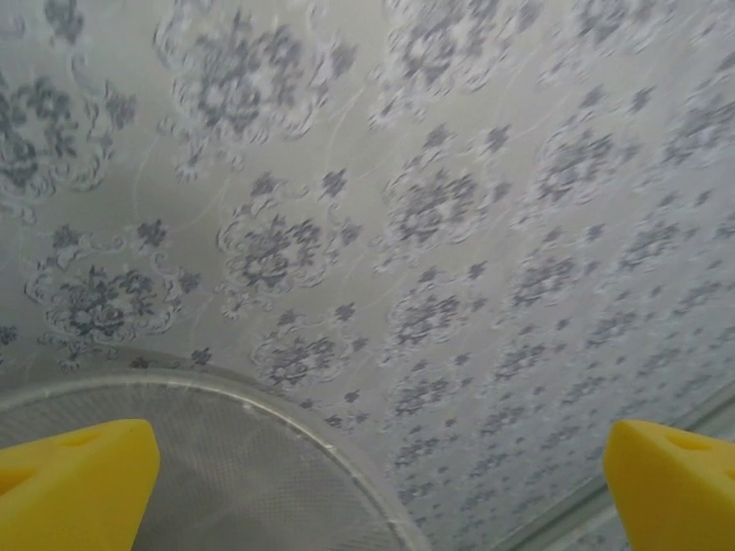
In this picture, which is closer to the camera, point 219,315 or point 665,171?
point 219,315

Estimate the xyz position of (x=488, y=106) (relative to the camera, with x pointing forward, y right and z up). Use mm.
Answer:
(217, 56, 82)

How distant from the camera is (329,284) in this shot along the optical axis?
256 mm

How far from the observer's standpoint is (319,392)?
1.030ft

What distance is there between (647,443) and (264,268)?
0.628 ft

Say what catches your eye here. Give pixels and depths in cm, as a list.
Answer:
- bin (231, 404): 25.0 cm
- patterned wall (436, 207): 24.5 cm

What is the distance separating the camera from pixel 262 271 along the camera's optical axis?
236 mm

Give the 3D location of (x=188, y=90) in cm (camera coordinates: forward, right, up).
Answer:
(17.3, -7.1, 7.2)

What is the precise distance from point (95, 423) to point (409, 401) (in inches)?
8.63

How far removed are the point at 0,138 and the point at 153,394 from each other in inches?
5.01

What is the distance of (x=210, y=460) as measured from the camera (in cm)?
26.7

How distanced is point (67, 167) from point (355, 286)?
149mm

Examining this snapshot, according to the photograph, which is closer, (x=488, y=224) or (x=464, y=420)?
(x=488, y=224)

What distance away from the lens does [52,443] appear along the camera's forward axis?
0.257 ft

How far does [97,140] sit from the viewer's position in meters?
0.174

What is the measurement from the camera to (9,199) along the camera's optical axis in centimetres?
17.8

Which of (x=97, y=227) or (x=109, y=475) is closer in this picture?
(x=109, y=475)

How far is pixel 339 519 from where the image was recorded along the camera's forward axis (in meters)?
0.264
